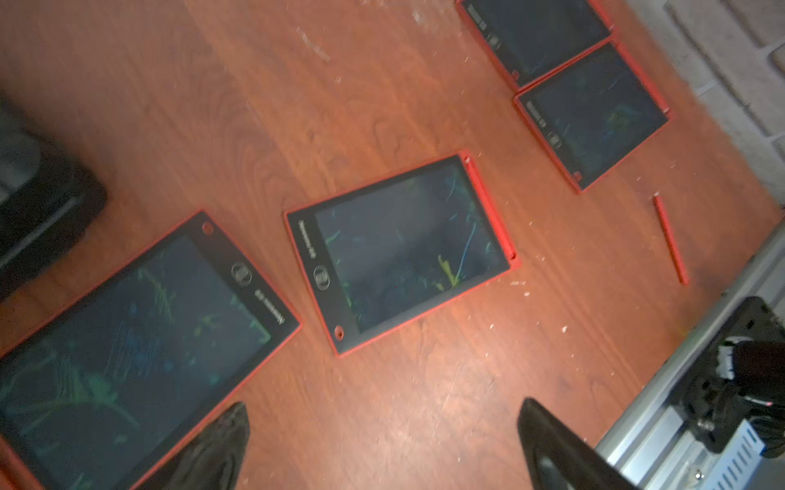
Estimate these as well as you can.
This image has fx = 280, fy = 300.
Q: Along the approach vector, what's the offset from the TCP to the spare stylus, in centimeters?
A: 25.4 cm
Q: Looking at the image, how far left or right of the fingertips is the spare stylus, in centimeters?
A: right by 35.9 cm
